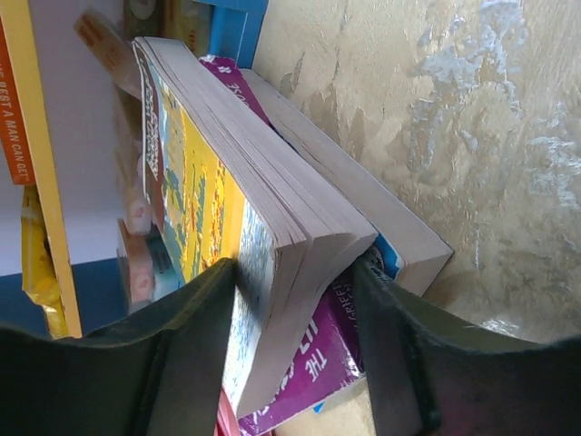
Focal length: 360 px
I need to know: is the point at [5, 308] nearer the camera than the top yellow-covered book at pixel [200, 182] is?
no
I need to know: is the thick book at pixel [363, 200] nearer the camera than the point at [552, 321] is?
no
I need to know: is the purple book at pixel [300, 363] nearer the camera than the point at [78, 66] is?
yes
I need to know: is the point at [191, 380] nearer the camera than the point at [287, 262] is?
yes
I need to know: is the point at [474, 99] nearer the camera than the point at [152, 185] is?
yes
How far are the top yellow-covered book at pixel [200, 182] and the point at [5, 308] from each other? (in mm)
520 mm
